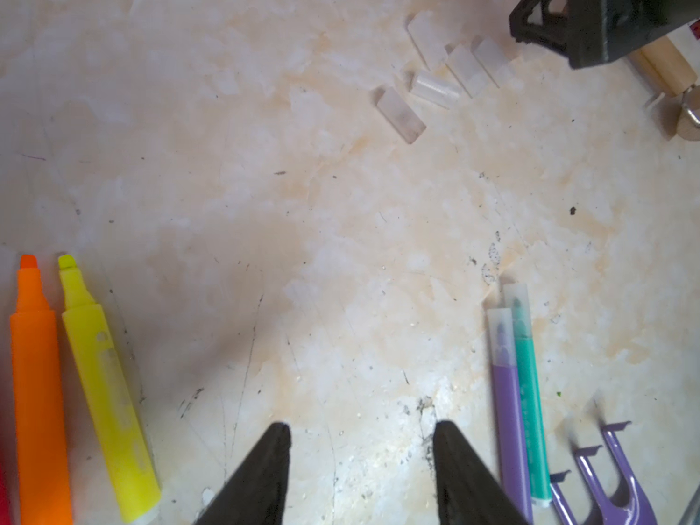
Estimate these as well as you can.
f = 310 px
camera to the spot at pixel (301, 296) longer than camera to the spot at pixel (301, 19)? Reply YES or NO. Answer: NO
What's the z-distance of the purple pen at pixel (509, 412) from the camera? Answer in cm. Answer: 19.9 centimeters
At what distance from the camera does the spot at pixel (360, 317) appear? Answer in cm. Answer: 19.6 centimeters
How far does the camera sit from the spot at pixel (633, 186)? Answer in cm. Answer: 27.9 centimeters
